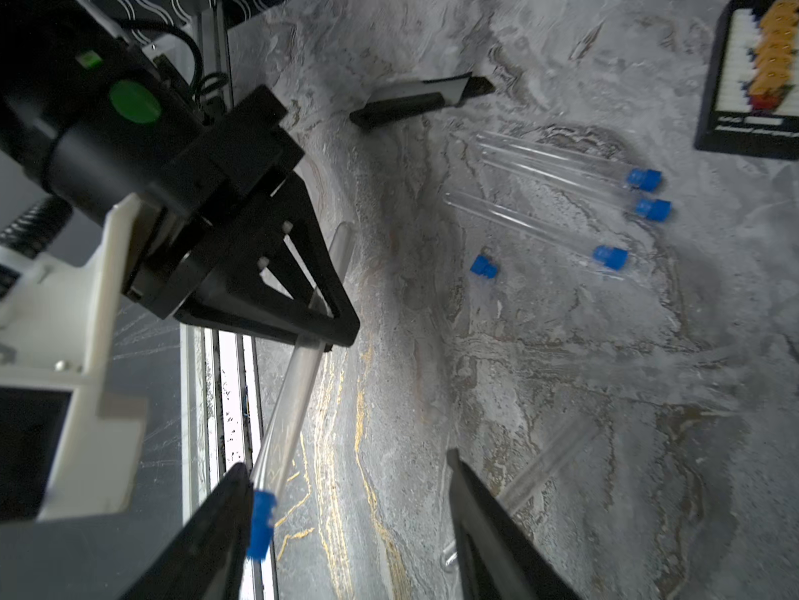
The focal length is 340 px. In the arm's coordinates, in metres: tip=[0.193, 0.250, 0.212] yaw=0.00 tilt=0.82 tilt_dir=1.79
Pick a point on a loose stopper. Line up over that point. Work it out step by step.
Loose stopper: at (482, 265)
Where the gripper would land: (410, 440)
Error right in the image: about 0.071 m
Error up in the image: about 0.136 m
Image right, in the arm's axes = (cos(yaw), sin(yaw)) = (cos(0.00), sin(0.00)) = (1.000, 0.000)
Image up, in the arm's axes = (-sin(yaw), cos(yaw)) = (0.000, 1.000)
Move = error right * image right + error up * image up = 0.071 * (1.000, 0.000) + 0.136 * (0.000, 1.000) = (0.071, 0.136) m
Target = tip + move = (0.193, 0.250) + (0.071, 0.136) = (0.264, 0.386) m
Length of the move = sqrt(0.071^2 + 0.136^2) = 0.153 m
Lined up before the move (within 0.02 m)? 0.153 >= 0.02, so no
